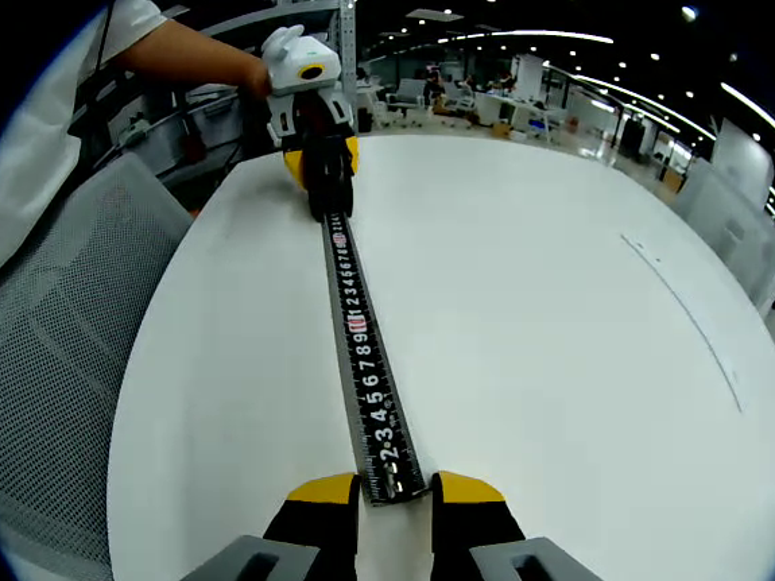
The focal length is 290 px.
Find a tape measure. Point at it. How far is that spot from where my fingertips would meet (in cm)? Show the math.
Where the fingertips would meet: pixel (405, 461), depth ≈ 12.5 cm
Tape measure: pixel (394, 480), depth ≈ 11.5 cm
Forward = object depth − fingertip depth = 11.5 − 12.5 = -1.0 cm
Right of the fingertips ≈ -0.5 cm
Down from the fingertips ≈ 0.5 cm
Straight-line distance = √(forward² + right² + down²) = √((-1.0)² + (-0.5)² + 0.5²) = 1.2 cm
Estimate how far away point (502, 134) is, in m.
3.399
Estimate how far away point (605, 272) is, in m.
0.220
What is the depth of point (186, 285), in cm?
21.1
